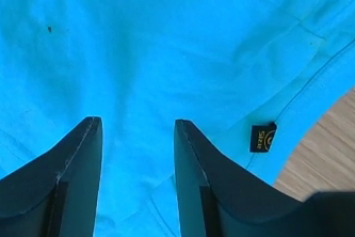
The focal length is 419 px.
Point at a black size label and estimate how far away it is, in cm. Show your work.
Location: (261, 137)
Endpoints: (262, 151), (264, 123)
Apparent size = sqrt((264 - 262)**2 + (151 - 123)**2) = 28 px
True size ~ 1.6 cm
Distance from the camera = focal length * true size / apparent size = 419 * 1.6 / 28 = 23.9 cm
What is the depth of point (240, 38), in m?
0.229
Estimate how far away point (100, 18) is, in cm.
21.6
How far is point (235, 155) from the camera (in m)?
0.252
